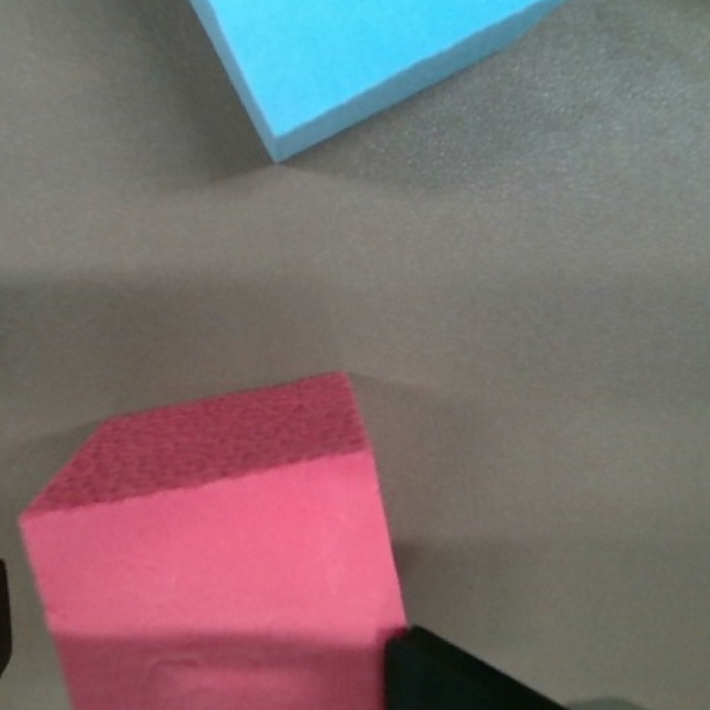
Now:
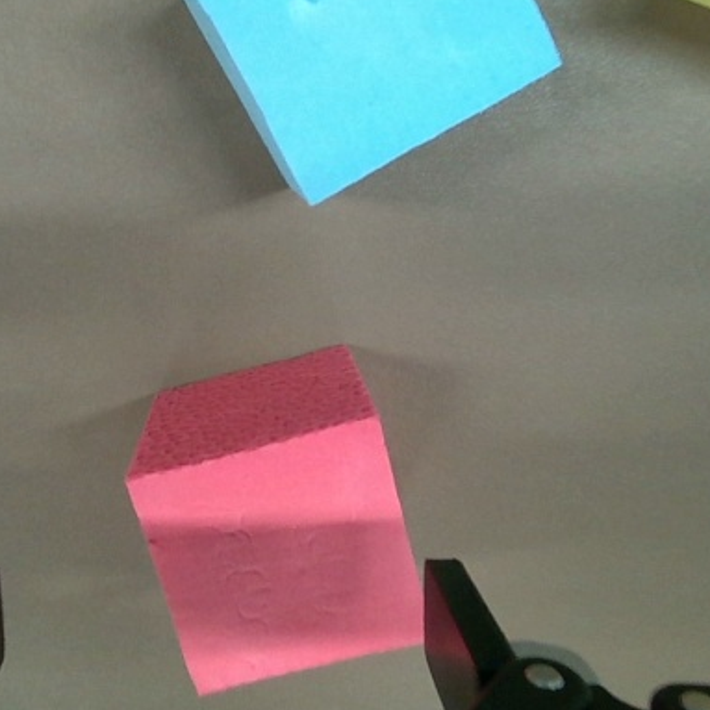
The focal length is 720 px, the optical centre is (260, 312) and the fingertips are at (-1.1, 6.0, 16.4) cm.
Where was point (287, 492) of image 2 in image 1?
[240, 552]
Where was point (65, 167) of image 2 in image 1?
[3, 130]
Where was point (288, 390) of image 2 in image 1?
[261, 418]
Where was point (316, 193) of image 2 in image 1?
[282, 120]
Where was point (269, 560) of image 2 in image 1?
[212, 646]
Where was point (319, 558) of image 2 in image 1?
[282, 649]
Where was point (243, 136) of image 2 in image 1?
[217, 94]
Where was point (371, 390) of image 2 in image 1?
[368, 422]
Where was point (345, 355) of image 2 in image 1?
[342, 381]
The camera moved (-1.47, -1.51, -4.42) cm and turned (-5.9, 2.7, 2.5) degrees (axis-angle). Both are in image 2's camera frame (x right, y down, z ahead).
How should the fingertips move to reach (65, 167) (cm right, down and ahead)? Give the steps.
Match in image 1: (3, 130)
Lens distortion: small
With the camera's turn undone = (3, 130) rotated by (5.9, -2.7, -2.5) degrees = (-55, 57)
Parallax in x = -55 - 65 = -120 px
Pixels from centre = -55 - 260 = -315 px
Depth = (focal length * move right - pixels from centre * move ahead) / parallax = (720 * (-1.47) - (-315) * (-4.42)) / (-120) = (-1058.4 - 1392.3) / (-120) = -2450.7 / (-120) = 20.4 cm
Right of the camera = (x - centre x) * depth / focal length = (65 - 260) * 20.4 / 720 = -5.5 cm
Down from the camera = (y - centre y) * depth / focal length = (167 - 312) * 20.4 / 720 = -4.1 cm
From the fingertips = (right, down, depth) - fingertips = (-5.5, -4.1, 20.4) - (-1.1, 6.0, 16.4) = (-4.4, -10.1, 4.0) cm
Between the fingers? no
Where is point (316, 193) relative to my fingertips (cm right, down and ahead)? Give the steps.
Match in image 1: (282, 120)
Lens distortion: small
With the camera's turn undone = (282, 120) rotated by (5.9, -2.7, -2.5) degrees = (238, 38)
Parallax in y = 38 - 193 = -155 px
Pixels from centre = 38 - 312 = -274 px
Depth = (focal length * move down - pixels from centre * move ahead) / parallax = (720 * (-1.51) - (-274) * (-4.42)) / (-155) = (-1087.2 - 1211.08) / (-155) = -2298.28 / (-155) = 14.8 cm
Right of the camera = (x - centre x) * depth / focal length = (316 - 260) * 14.8 / 720 = 1.2 cm
Down from the camera = (y - centre y) * depth / focal length = (193 - 312) * 14.8 / 720 = -2.4 cm
From the fingertips = (right, down, depth) - fingertips = (1.2, -2.4, 14.8) - (-1.1, 6.0, 16.4) = (2.3, -8.4, -1.6) cm
Between the fingers? no
